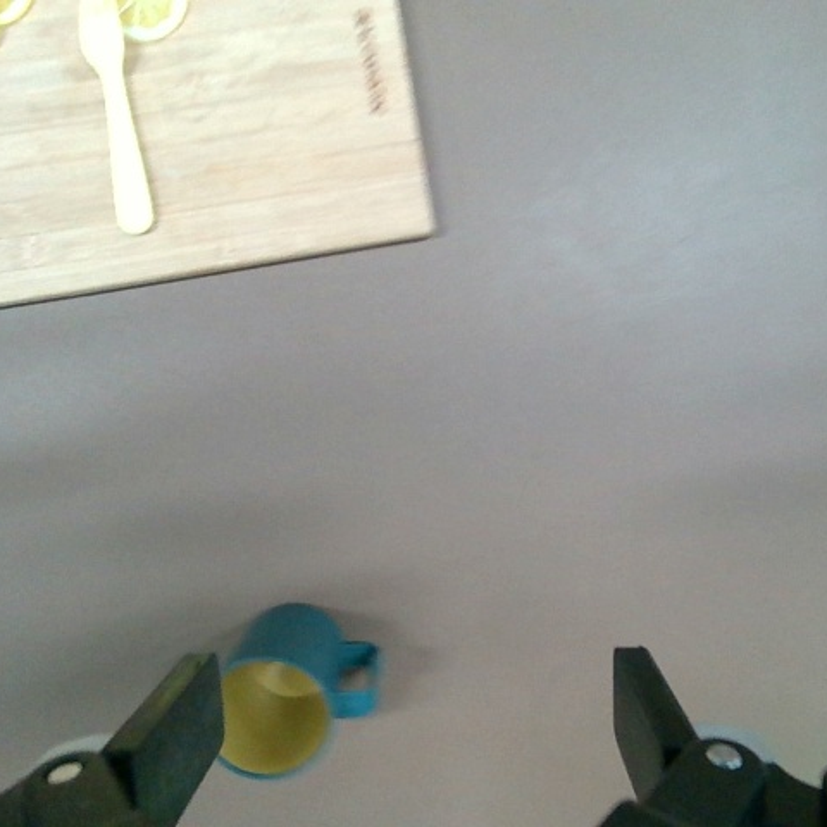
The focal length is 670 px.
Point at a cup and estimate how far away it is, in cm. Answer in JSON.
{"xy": [283, 702], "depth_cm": 46.2}
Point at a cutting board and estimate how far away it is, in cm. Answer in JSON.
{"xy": [276, 111], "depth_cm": 44.9}
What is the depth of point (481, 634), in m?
0.511
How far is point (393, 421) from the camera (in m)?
0.493
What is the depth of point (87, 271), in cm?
45.3
